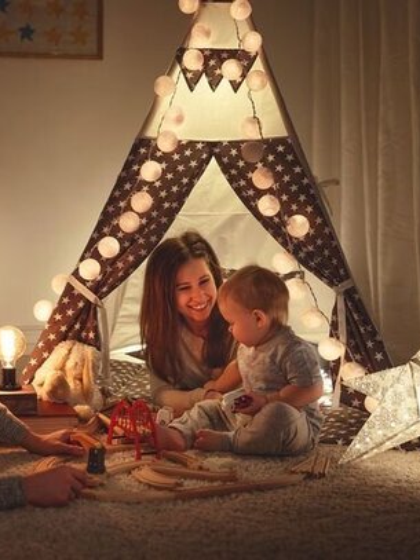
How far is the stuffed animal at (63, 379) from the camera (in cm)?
342.6
